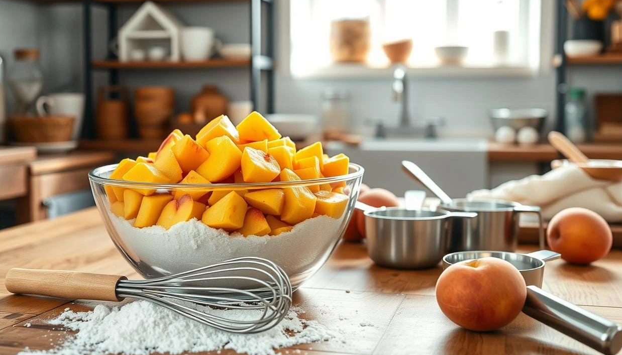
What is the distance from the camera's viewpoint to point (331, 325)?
2.46ft

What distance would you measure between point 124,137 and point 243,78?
0.73 m

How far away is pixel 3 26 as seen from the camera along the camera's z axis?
3382 millimetres

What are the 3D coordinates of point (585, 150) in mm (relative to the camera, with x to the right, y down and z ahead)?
(1141, -111, 2835)

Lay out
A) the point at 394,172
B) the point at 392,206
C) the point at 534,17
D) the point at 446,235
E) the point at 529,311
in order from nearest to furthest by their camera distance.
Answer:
the point at 529,311 < the point at 446,235 < the point at 392,206 < the point at 394,172 < the point at 534,17

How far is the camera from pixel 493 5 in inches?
141

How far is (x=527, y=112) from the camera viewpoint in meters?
3.42

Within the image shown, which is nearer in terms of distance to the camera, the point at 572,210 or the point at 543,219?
the point at 572,210

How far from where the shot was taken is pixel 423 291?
2.96 feet

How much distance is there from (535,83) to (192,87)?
1856mm

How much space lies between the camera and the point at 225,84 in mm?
3805

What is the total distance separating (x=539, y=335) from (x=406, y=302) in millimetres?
175

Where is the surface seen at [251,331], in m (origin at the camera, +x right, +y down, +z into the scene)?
(-0.06, 0.15, 0.68)

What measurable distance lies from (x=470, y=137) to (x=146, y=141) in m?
1.68

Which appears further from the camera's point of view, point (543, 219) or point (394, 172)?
point (394, 172)

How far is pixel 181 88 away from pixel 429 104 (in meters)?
1.40

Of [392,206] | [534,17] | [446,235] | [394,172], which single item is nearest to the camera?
[446,235]

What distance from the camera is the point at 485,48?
11.8ft

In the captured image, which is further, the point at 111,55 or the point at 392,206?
the point at 111,55

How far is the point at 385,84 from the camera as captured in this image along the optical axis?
3.66 metres

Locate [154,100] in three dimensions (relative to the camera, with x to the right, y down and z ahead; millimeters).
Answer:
(-815, -404, 3573)

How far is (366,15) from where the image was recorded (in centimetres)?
365

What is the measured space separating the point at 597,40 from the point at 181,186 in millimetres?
2957
